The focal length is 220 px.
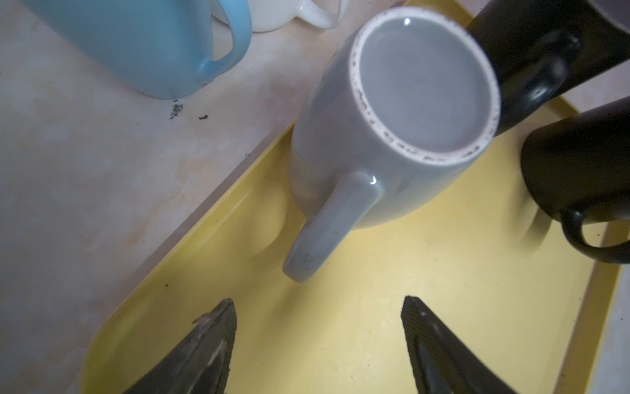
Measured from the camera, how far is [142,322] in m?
0.125

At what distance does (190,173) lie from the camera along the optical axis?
5.81 inches

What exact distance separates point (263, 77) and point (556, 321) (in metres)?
0.291

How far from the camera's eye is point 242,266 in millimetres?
140

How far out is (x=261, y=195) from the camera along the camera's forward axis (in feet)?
0.495

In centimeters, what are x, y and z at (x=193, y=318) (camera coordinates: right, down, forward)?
(-7.3, 7.2, 13.0)

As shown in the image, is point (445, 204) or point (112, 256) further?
point (445, 204)

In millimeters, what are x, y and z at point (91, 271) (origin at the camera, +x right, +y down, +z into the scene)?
(-131, 45, 127)

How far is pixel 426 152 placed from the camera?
0.065 meters

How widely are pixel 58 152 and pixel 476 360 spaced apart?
0.230 metres

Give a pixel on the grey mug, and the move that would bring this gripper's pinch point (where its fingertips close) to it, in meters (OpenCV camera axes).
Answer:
[391,120], offset (0.022, -0.070, -0.028)

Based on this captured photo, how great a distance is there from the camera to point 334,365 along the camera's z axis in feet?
0.454

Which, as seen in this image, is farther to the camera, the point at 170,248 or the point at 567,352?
the point at 567,352

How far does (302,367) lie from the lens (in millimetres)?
135

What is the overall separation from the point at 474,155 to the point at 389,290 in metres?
0.116

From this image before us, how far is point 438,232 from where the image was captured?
0.170 meters

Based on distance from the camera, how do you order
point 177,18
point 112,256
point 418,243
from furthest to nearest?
point 418,243 > point 112,256 > point 177,18

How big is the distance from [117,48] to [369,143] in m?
0.134
